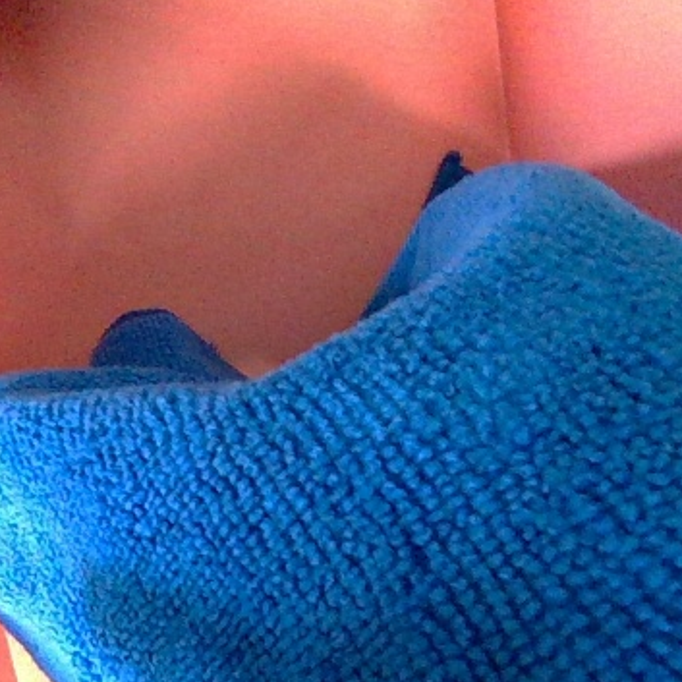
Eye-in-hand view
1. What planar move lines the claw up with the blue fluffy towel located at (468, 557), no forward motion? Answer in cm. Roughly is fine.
Right by 1 cm; up by 3 cm
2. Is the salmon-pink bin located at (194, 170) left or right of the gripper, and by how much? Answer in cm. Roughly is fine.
Left by 2 cm
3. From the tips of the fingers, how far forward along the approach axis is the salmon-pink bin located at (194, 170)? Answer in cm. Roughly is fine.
~19 cm
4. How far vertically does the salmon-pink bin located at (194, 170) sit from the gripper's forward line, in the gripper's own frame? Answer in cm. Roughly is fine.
Up by 2 cm
